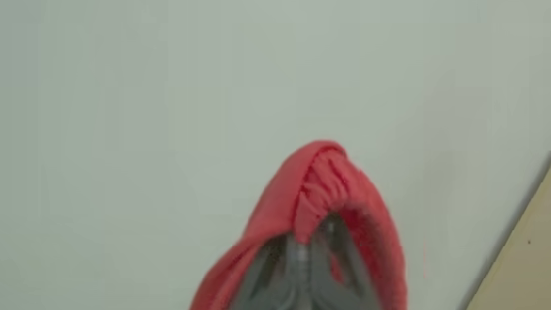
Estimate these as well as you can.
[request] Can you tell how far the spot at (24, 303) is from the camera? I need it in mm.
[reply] 458
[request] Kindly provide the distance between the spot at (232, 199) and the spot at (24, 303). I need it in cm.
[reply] 22.5
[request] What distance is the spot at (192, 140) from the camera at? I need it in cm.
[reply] 48.0
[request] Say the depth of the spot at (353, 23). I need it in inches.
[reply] 20.2
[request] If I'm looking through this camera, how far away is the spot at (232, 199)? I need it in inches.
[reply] 19.5
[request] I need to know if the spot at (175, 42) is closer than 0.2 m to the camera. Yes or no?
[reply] no
